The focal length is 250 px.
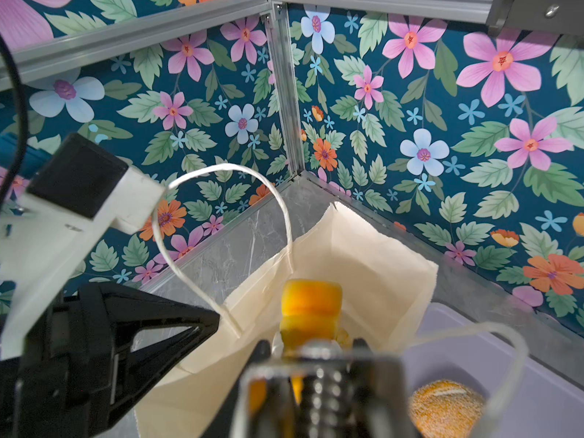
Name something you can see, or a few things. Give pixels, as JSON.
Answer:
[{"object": "ridged loaf", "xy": [310, 303]}, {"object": "cord handle", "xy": [233, 166]}]

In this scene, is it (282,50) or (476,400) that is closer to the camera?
(476,400)

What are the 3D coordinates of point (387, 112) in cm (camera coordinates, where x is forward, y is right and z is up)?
(43.6, 17.7, 18.4)

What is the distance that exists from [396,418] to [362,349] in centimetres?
18.2

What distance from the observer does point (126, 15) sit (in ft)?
1.206

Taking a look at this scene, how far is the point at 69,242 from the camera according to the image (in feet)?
0.418

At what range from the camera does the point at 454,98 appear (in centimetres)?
34.1

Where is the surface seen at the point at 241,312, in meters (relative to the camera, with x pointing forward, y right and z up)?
(0.230, -0.044, -0.080)

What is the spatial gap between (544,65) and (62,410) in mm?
469

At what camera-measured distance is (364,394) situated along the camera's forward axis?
0.219 ft

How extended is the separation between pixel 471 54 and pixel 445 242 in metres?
0.329

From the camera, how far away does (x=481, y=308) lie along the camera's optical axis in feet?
1.370

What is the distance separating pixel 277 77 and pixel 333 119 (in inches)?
6.30

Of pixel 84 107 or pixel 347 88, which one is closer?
pixel 84 107

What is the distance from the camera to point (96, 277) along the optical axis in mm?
536

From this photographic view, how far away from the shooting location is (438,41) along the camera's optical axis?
0.317 metres

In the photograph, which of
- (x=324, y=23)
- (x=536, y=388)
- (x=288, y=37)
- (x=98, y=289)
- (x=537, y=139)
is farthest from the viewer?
(x=288, y=37)

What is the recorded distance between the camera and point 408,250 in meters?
0.207
